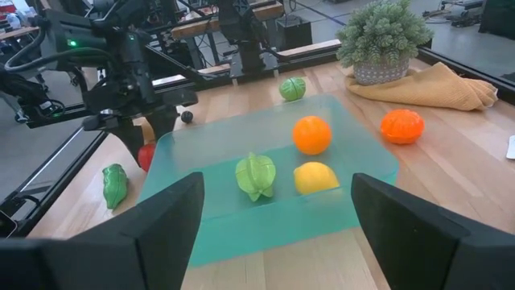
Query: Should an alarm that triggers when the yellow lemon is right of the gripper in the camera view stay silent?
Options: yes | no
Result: no
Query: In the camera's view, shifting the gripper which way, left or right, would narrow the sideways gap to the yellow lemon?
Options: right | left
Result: right
